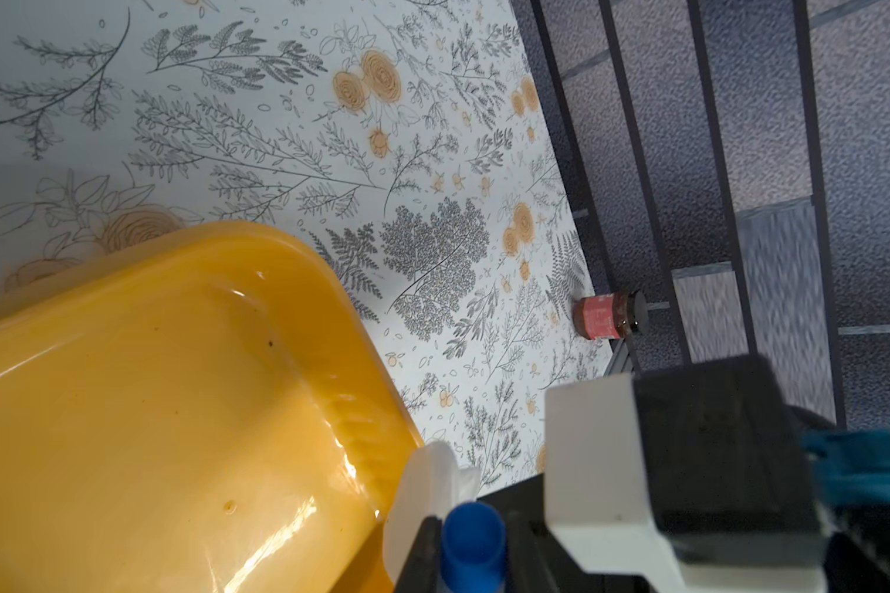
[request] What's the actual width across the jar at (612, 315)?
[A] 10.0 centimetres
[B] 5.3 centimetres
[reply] B
